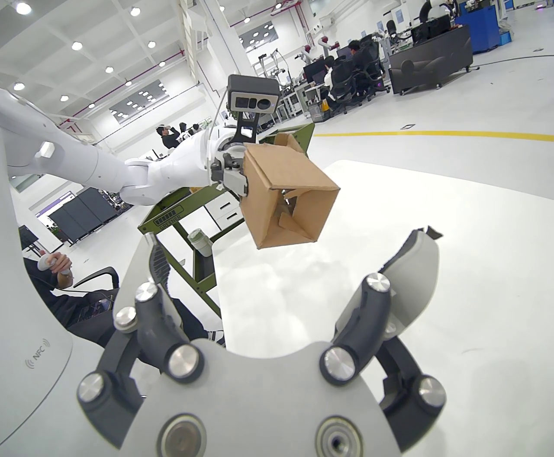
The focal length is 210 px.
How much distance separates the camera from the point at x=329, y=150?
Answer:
Depth: 2.9 m.
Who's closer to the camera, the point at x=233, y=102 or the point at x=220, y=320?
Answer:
It looks like the point at x=233, y=102 is nearer.
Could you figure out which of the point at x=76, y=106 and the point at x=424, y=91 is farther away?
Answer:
The point at x=76, y=106 is the farther one.
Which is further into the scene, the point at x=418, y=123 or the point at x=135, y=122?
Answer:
The point at x=135, y=122 is further away.
